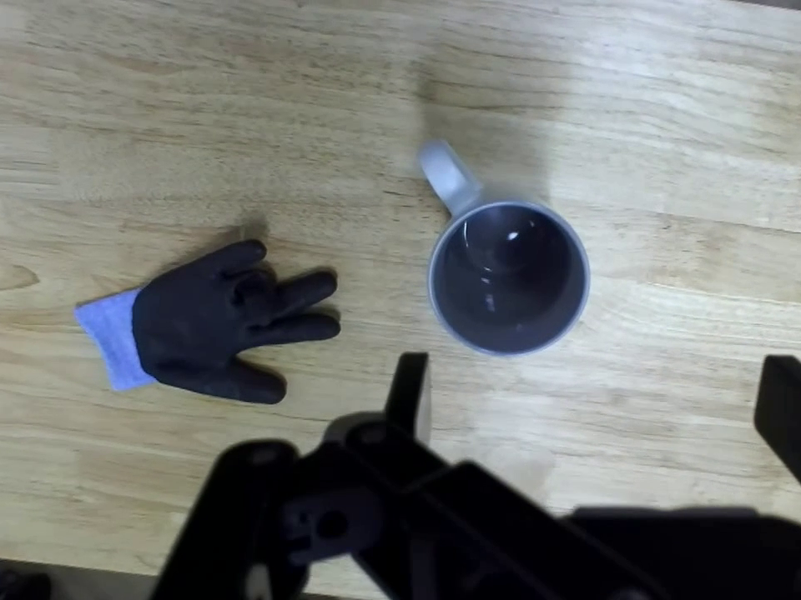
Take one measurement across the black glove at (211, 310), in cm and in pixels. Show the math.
Physical size ~ 11.2 cm
Endpoints: (192, 261), (248, 402)
Size in the image = sqrt((248 - 192)**2 + (402 - 261)**2) = 152 px
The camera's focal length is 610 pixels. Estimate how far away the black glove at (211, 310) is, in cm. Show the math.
Distance = focal length * physical size / size in the image = 610 * 11.2 / 152 = 44.9 cm
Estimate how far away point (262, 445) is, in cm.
10.9
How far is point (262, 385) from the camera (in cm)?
46.1
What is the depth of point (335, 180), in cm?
42.2
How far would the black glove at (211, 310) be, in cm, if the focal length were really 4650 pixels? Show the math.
Distance = focal length * physical size / size in the image = 4650 * 11.2 / 152 = 342.6 cm
